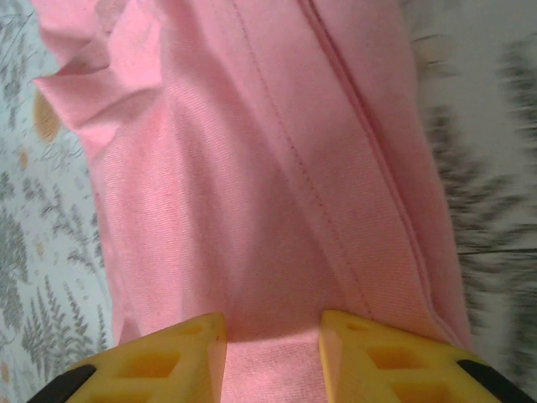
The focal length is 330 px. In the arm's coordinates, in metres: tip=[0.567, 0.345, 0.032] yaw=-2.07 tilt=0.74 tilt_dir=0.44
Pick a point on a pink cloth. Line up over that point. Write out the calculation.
Pink cloth: pixel (252, 168)
Where the gripper would land: (275, 326)
Error right in the picture ~ -0.006 m
Error up in the picture ~ 0.045 m
Picture right, in the arm's axes = (cos(yaw), sin(yaw)) = (cos(-2.07), sin(-2.07)) = (-0.479, -0.878)
Picture up, in the arm's axes = (-sin(yaw), cos(yaw)) = (0.878, -0.479)
Move = error right * picture right + error up * picture up = -0.006 * (-0.479, -0.878) + 0.045 * (0.878, -0.479) = (0.042, -0.016) m
Goal = tip + move = (0.567, 0.345) + (0.042, -0.016) = (0.609, 0.329) m
Distance to move = sqrt(0.042**2 + (-0.016)**2) = 0.045 m
Lined up to begin with (within 0.02 m)? 0.045 >= 0.02, so no
